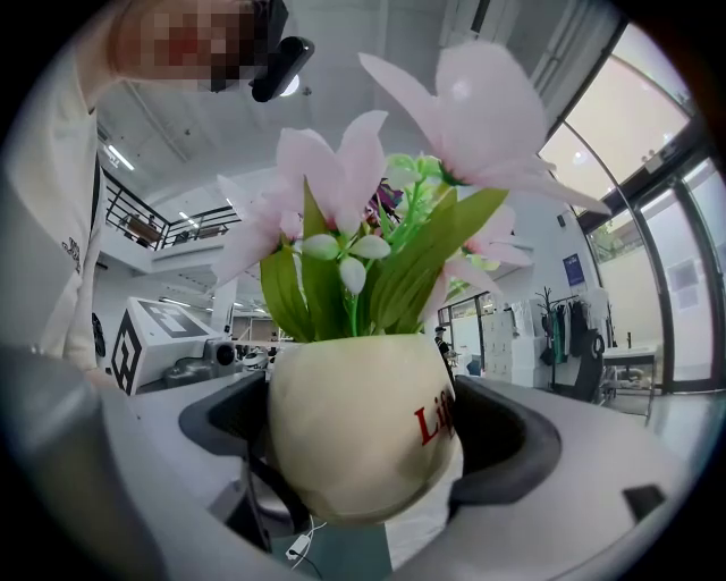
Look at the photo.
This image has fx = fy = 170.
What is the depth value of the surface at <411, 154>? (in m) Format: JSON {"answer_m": 3.179}
